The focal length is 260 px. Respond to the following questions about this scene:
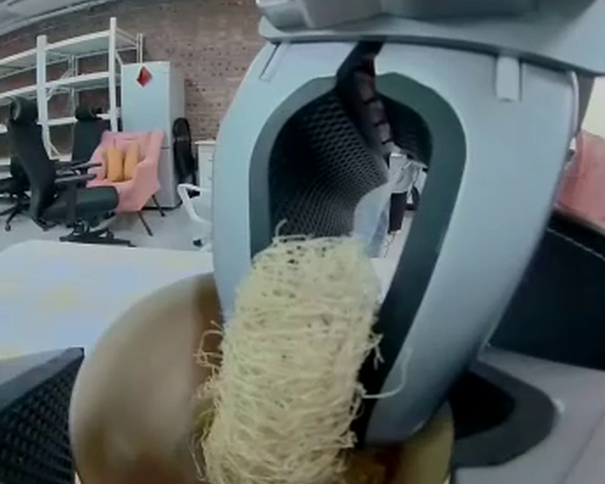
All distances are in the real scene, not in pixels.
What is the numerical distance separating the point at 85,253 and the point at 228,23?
3315 millimetres

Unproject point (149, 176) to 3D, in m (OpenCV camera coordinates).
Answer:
(-1.331, -0.573, 2.036)

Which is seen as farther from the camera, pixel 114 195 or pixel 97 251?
pixel 114 195

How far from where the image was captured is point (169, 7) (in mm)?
2157

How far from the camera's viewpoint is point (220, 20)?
91.20 inches

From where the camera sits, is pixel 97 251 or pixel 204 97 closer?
pixel 97 251

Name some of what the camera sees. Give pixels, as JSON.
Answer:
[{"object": "brown bowl", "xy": [137, 467]}, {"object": "straw-coloured fibre scrubber", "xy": [286, 384]}]

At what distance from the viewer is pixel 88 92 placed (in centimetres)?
230.5

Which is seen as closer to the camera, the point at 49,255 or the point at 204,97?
the point at 49,255

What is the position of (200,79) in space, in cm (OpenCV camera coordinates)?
(-113.7, -187.5, 257.3)

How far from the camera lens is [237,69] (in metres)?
2.579

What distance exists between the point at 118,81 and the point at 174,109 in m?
0.690

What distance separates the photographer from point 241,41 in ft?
8.038

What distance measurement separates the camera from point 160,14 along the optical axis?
7.139ft

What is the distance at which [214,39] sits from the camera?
2407 millimetres

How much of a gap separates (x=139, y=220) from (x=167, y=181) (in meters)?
0.497

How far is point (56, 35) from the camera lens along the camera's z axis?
1972 mm

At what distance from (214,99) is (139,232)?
5.791 feet
